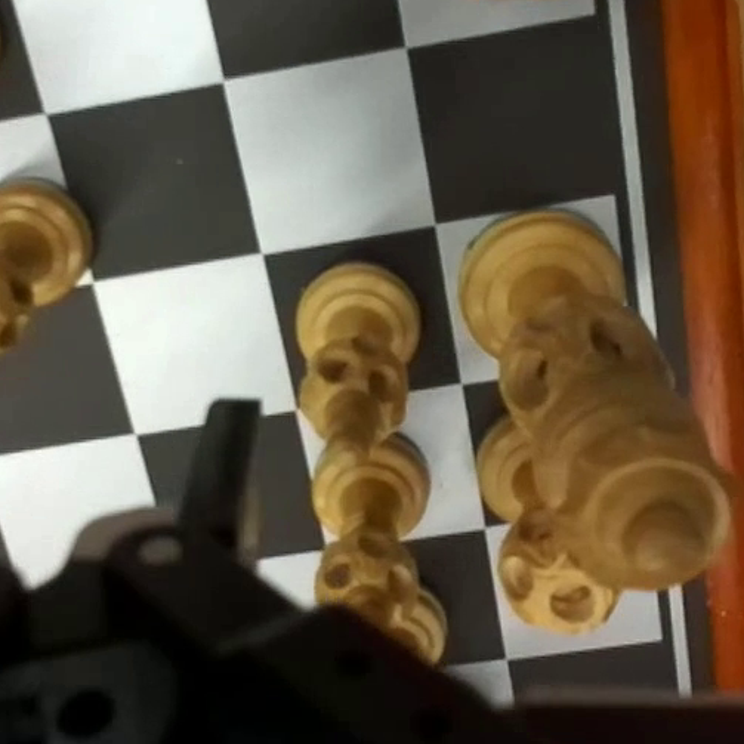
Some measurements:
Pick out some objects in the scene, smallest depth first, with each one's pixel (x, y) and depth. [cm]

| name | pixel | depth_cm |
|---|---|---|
| wooden chess piece | [629, 479] | 14.9 |
| wooden chess piece | [539, 577] | 20.6 |
| wooden chess piece | [357, 326] | 23.3 |
| wooden chess piece | [369, 505] | 24.6 |

